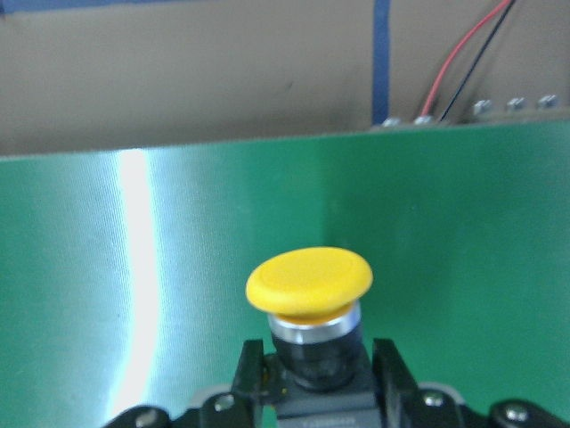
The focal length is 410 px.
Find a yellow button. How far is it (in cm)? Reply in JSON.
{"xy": [307, 283], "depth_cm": 13.3}
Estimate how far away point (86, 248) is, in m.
0.209
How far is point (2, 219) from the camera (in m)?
0.208
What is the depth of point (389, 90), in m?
0.252
